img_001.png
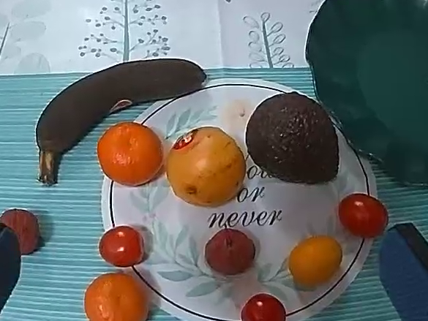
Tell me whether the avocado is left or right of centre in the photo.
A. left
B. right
B
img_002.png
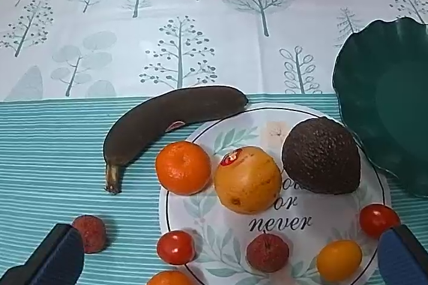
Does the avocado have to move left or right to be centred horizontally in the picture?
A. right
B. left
B
